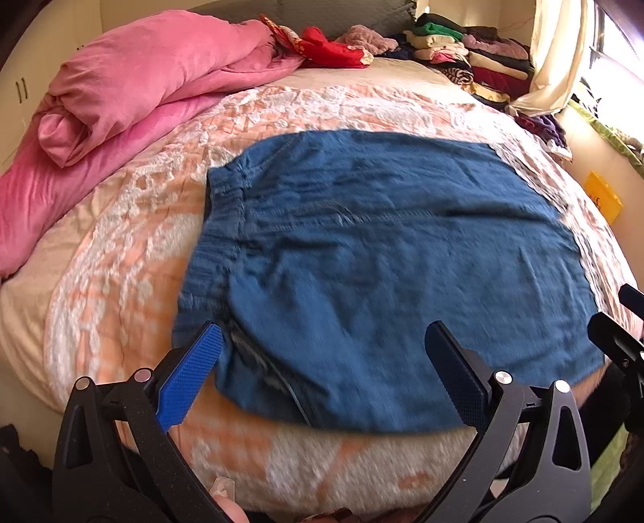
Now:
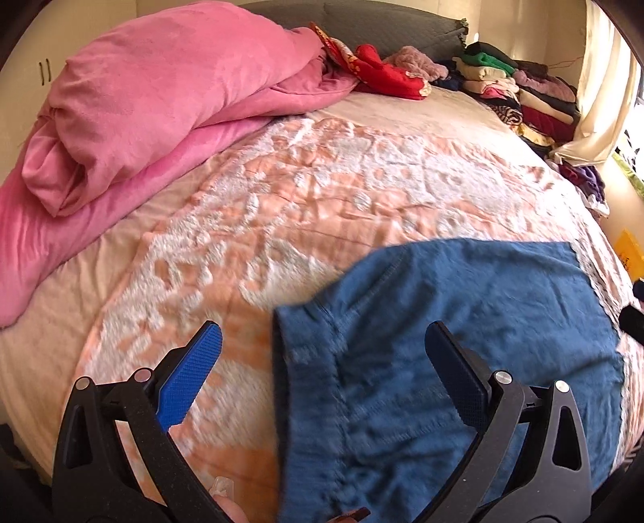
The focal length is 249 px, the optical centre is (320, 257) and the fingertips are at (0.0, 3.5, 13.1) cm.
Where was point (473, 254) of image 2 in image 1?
[361, 137]
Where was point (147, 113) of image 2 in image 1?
[132, 86]
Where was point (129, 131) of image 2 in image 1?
[121, 98]
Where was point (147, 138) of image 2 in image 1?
[133, 102]
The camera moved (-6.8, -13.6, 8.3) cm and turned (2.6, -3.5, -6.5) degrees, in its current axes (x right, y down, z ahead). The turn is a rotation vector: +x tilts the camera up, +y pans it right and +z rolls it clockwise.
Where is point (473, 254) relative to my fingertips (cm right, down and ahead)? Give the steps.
Match in image 1: (361, 137)
Lens distortion: too large to triangulate
Depth by eye: about 22.6 cm
Right of the camera: about 16.0 cm
Down from the camera: about -0.4 cm
From the fingertips = (right, down, depth) - fingertips = (16.0, -0.4, 22.6) - (0.0, 3.5, 13.1) = (16.0, -3.9, 9.5) cm
Between the fingers? no
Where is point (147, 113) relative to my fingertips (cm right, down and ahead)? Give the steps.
Match in image 1: (132, 86)
Lens distortion: too large to triangulate
Depth by eye: about 17.9 cm
Right of the camera: about -18.2 cm
Down from the camera: about -15.1 cm
From the fingertips = (right, down, depth) - fingertips = (-18.2, -15.1, 17.9) - (0.0, 3.5, 13.1) = (-18.2, -18.6, 4.8) cm
Between the fingers? no
